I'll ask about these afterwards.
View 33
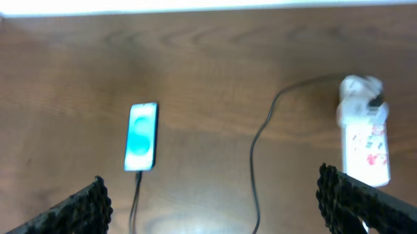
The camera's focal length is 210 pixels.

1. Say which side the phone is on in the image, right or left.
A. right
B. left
B
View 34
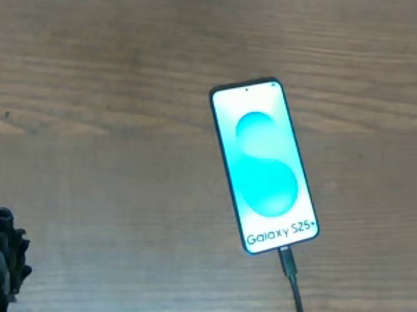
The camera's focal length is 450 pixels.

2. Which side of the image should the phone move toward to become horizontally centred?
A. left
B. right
A
